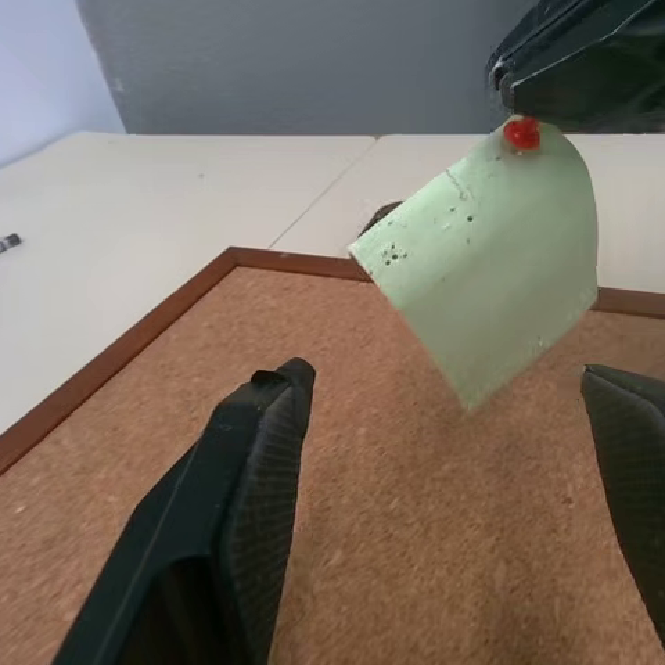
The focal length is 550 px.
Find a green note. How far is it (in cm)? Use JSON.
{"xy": [492, 270], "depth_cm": 12.0}
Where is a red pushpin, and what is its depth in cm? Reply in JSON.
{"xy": [520, 135], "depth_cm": 11.4}
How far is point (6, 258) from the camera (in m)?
0.383
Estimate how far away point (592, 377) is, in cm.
10.5
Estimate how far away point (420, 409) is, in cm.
21.3
